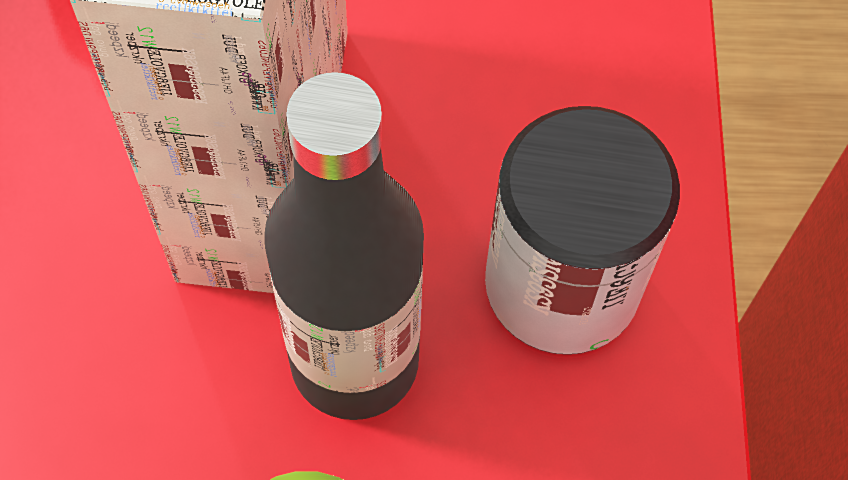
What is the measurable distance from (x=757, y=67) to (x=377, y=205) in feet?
4.169

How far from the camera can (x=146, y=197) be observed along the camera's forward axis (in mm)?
591

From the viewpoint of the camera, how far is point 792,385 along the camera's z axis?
1.228 meters

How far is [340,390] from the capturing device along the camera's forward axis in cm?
61.1

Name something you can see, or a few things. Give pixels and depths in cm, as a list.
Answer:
- can (578, 227): 56.9 cm

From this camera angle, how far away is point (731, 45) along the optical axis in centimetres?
169.2

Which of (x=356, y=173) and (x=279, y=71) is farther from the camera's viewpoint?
(x=279, y=71)

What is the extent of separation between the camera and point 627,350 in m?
0.665

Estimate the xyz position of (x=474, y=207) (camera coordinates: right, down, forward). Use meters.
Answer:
(0.025, -0.016, 0.694)

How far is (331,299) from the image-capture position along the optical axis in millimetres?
520

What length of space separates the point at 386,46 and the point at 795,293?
61.6 cm

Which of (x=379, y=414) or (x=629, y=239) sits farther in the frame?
(x=379, y=414)

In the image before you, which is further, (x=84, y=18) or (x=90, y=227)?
(x=90, y=227)

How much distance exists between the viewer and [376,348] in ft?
1.866

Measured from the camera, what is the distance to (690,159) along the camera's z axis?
0.707 metres

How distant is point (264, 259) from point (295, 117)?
195 mm

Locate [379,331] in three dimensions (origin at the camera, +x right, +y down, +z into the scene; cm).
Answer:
(-1.7, 3.6, 55.3)

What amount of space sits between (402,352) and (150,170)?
0.420 feet
